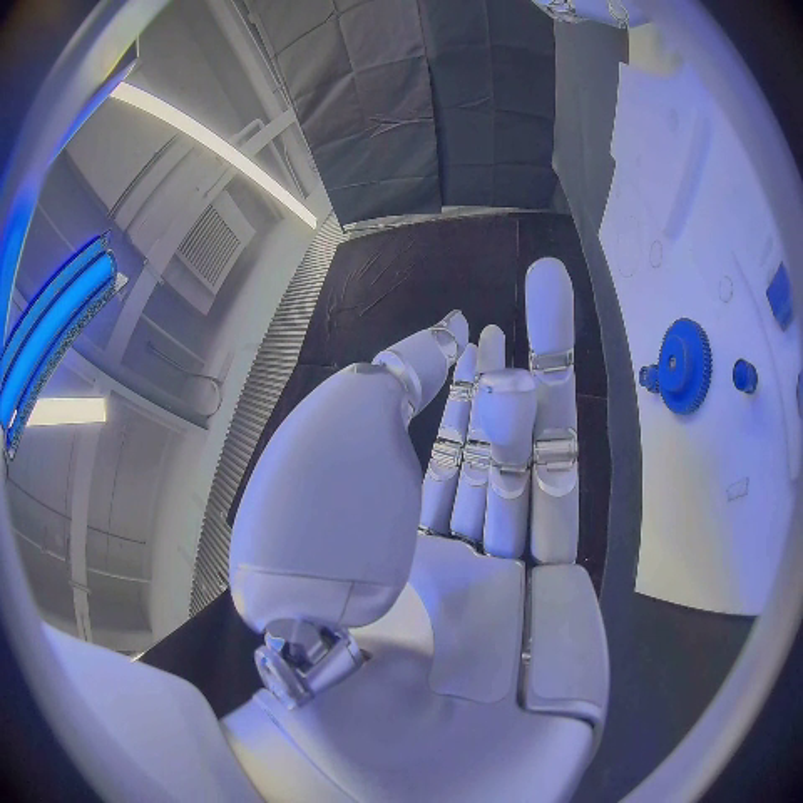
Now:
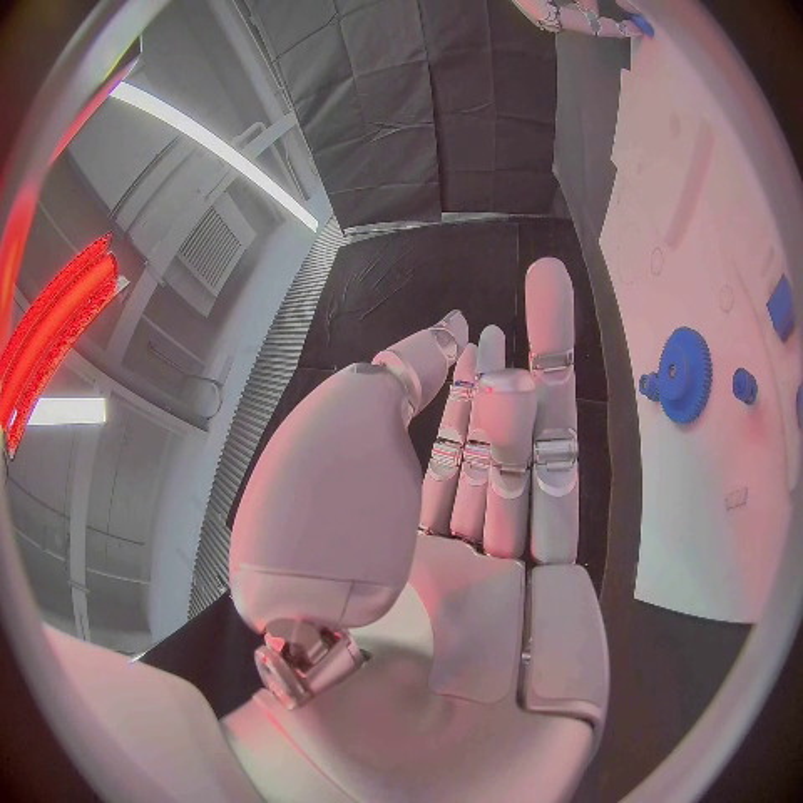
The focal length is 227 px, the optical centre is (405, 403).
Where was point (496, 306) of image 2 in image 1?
[495, 302]
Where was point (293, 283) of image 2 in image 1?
[292, 280]
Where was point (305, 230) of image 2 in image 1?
[304, 226]
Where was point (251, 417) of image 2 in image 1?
[251, 414]
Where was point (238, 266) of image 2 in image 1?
[237, 264]
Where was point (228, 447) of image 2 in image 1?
[228, 445]
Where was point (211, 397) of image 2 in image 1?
[211, 395]
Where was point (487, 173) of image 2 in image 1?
[487, 168]
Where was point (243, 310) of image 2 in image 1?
[242, 307]
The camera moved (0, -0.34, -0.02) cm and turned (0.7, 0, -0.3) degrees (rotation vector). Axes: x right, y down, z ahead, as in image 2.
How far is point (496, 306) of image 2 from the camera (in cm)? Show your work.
Match in image 1: (495, 302)
Lens distortion: too large to triangulate
Depth by eye ≈ 78.9 cm
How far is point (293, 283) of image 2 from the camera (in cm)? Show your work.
Match in image 1: (292, 280)
Lens distortion: too large to triangulate
Depth by eye ≈ 140.7 cm
